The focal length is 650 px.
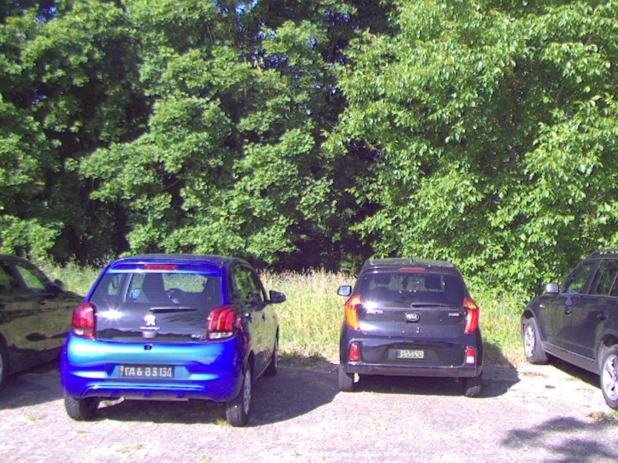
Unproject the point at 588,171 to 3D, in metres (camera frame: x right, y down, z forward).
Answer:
(5.81, -1.19, 13.30)

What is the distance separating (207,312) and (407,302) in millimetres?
2238

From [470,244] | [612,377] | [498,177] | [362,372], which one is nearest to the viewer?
[612,377]

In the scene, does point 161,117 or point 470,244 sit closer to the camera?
point 470,244

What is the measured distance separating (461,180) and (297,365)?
7727 mm

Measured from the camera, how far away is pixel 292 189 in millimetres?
17924

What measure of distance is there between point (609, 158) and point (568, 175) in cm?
146

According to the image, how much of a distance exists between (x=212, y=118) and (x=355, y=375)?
1244 cm

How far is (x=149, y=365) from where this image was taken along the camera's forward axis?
18.3 feet

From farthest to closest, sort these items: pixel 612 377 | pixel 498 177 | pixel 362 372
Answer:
pixel 498 177
pixel 362 372
pixel 612 377

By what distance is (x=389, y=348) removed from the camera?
22.3 ft

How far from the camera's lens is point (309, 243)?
85.7 ft

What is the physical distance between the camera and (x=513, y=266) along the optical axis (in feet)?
49.4

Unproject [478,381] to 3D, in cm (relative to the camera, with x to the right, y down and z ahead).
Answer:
(201, 170, 751)

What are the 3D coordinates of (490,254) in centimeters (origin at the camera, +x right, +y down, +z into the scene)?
(461, 55, 1618)

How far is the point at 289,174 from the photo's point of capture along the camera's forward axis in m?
17.9

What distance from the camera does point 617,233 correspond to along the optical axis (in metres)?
13.4

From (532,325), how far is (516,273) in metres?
6.02

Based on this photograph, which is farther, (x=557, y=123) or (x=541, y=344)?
(x=557, y=123)

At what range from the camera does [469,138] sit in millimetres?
17320

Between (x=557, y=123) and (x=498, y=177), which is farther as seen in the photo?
(x=498, y=177)

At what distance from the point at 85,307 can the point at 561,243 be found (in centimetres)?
1217

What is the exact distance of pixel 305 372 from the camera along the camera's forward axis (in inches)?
308
